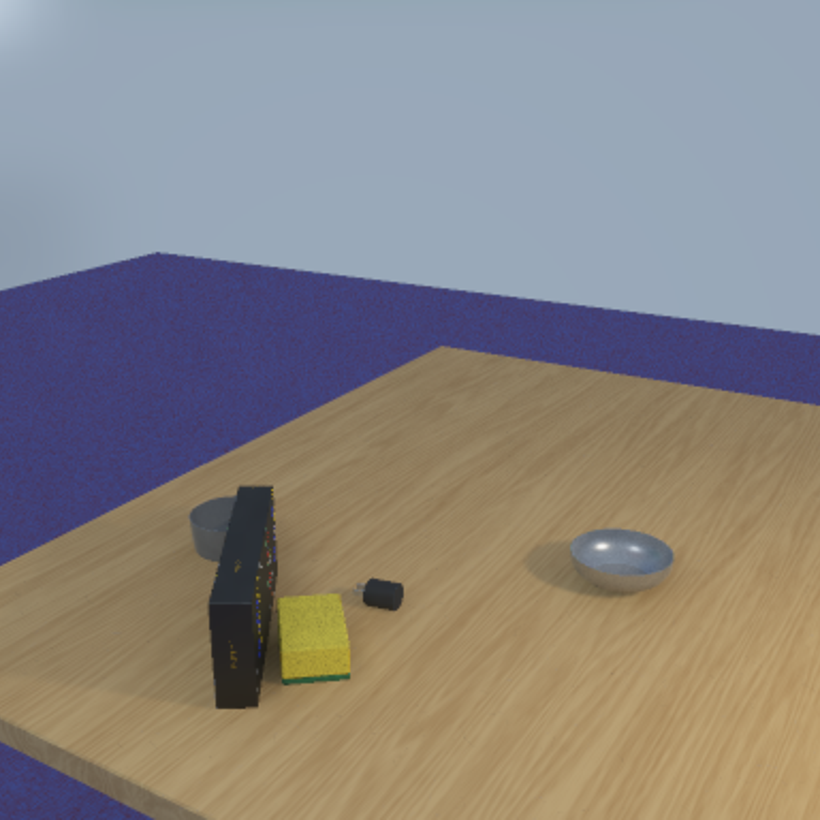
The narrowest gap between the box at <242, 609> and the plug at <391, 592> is 8.2 centimetres.
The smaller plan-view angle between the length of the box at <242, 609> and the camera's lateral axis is 87°.
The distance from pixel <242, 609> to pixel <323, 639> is 10.3 centimetres.
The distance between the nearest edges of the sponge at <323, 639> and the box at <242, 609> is 0.9 centimetres.
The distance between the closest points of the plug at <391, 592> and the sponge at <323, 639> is 3.8 centimetres.
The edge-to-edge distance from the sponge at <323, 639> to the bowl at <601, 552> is 25.2 centimetres.
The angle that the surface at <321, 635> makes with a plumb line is 89°.
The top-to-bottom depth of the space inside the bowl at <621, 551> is 3.1 centimetres.
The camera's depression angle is 20°.
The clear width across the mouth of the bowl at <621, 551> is 10.4 centimetres.
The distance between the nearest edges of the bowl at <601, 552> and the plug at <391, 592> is 18.1 centimetres.
